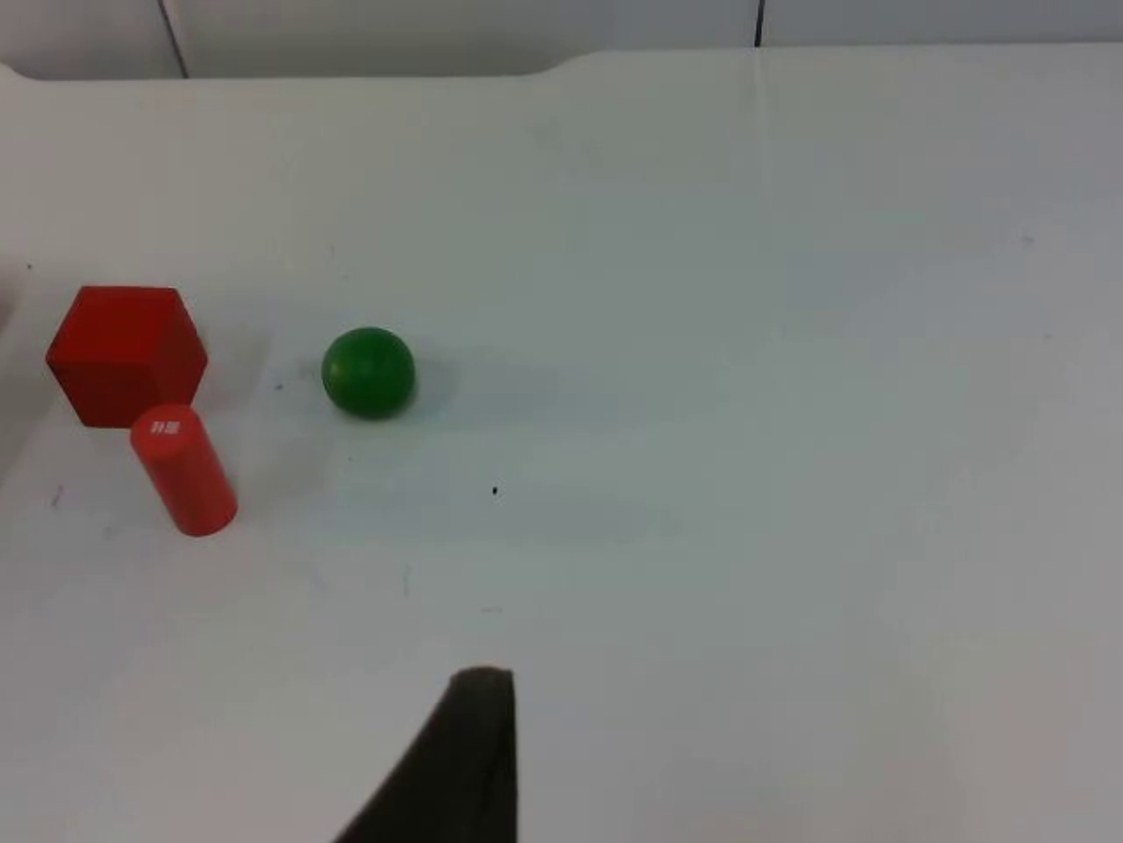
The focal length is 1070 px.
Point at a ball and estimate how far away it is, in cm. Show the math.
Pixel: (369, 371)
Opposite edges: (321, 374), (414, 374)
Span in the image = 414 - 321 = 93 px
True span ~ 4.3 cm
Distance from the camera = focal length * true span / span in the image = 1070 * 4.3 / 93 = 49.5 cm
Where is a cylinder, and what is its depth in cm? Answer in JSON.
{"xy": [183, 468], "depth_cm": 44.3}
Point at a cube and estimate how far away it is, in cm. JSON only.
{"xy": [127, 350], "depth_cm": 48.8}
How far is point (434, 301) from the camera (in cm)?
57.5
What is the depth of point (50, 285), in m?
0.593
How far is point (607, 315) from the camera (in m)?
0.563
